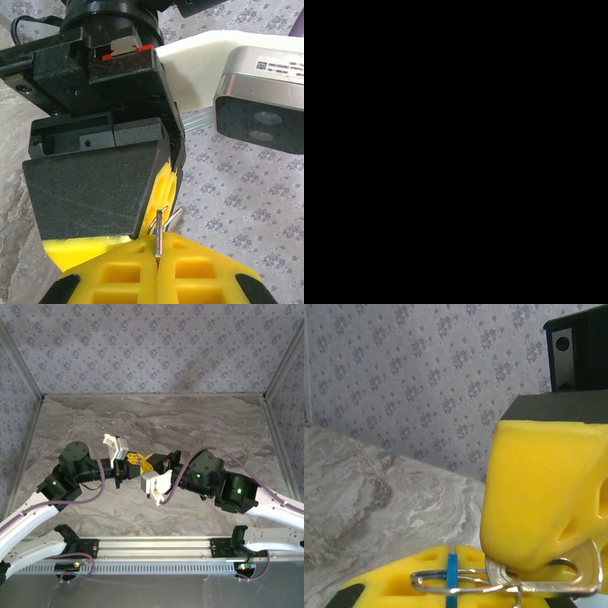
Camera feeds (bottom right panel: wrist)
The depth at the flat silver key seen at column 586, row 580 is 6.3 cm.
Relative to the end effector, the flat silver key seen at column 586, row 580 falls on the right.
